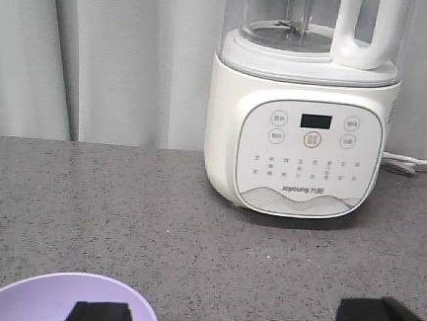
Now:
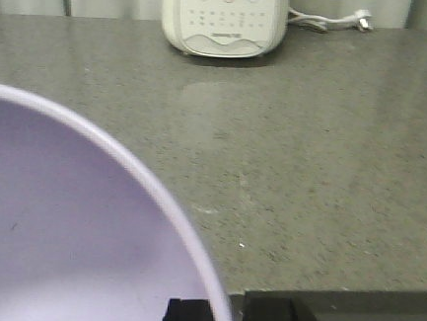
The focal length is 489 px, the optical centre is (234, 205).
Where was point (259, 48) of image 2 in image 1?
[348, 208]
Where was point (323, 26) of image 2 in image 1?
[411, 168]
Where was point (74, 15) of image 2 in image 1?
[81, 138]
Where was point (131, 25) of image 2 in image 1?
[160, 157]
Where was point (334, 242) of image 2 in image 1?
out of view
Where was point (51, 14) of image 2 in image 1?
[50, 137]
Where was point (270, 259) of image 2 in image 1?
out of view
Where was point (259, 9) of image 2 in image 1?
[354, 157]
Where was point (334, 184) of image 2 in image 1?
out of view
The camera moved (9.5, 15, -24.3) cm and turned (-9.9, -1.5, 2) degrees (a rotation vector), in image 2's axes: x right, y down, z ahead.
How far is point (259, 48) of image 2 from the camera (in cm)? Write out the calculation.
Same point in image 1: (348, 208)
Lens distortion: small
Without the rotation = (348, 208) rotated by (9.9, 1.5, -2) degrees = (362, 118)
Disparity in x = 362 - 259 = 103 px
Pixels from centre = 362 - 234 = 128 px
Depth = (focal length · move right - pixels from centre · move ahead) / disparity = (489 · 9.5 - 128 · (-24.3)) / 103 = (4645.5 - (-3110.4)) / 103 = 7755.9 / 103 = 75.3 cm
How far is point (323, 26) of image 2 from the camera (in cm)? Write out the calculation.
Same point in image 1: (411, 168)
Lens distortion: small
Without the rotation = (411, 168) rotated by (9.9, 1.5, -2) degrees = (428, 73)
Disparity in x = 428 - 323 = 105 px
Pixels from centre = 428 - 234 = 194 px
Depth = (focal length · move right - pixels from centre · move ahead) / disparity = (489 · 9.5 - 194 · (-24.3)) / 105 = (4645.5 - (-4714.2)) / 105 = 9359.7 / 105 = 89.1 cm
